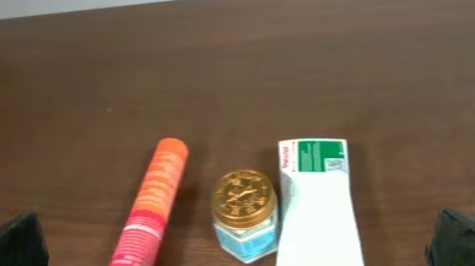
The separation between the fingertips and the container @ (244, 204) measures 152 millimeters.
